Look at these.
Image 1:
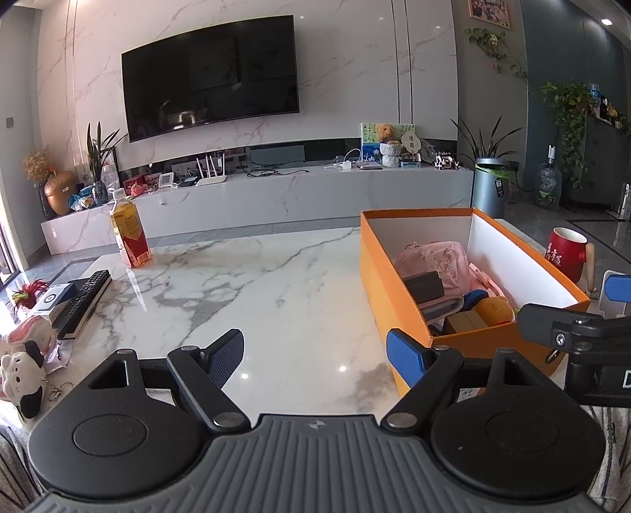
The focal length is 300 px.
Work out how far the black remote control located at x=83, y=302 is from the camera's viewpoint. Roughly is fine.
0.4 meters

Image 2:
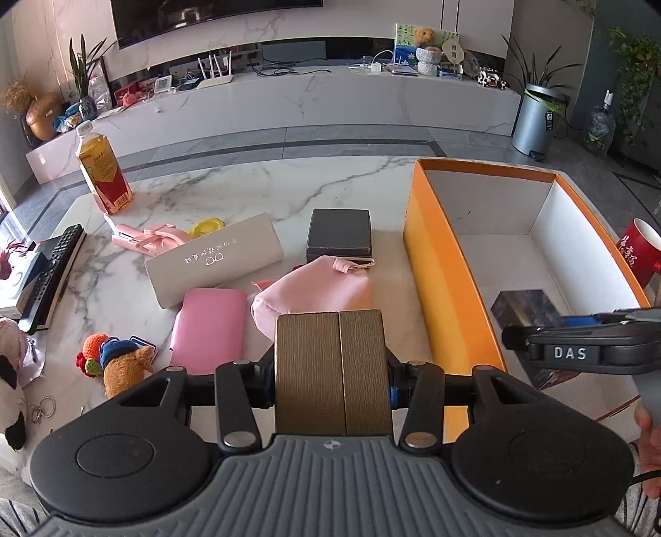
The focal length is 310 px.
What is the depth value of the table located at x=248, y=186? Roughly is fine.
0.5 meters

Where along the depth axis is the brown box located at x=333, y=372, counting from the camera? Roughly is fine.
0.1 meters

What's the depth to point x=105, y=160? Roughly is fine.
0.4 meters

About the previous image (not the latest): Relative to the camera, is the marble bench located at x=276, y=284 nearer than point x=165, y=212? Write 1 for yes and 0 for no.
1

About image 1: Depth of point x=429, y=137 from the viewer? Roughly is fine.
1.9 meters

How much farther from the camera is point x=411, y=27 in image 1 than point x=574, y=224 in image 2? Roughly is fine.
1.2 meters

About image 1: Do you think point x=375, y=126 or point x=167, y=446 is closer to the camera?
point x=167, y=446

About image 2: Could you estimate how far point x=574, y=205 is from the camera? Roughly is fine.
0.3 meters

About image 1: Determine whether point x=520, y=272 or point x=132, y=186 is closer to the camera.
point x=520, y=272

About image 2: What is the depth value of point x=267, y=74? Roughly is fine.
1.4 meters

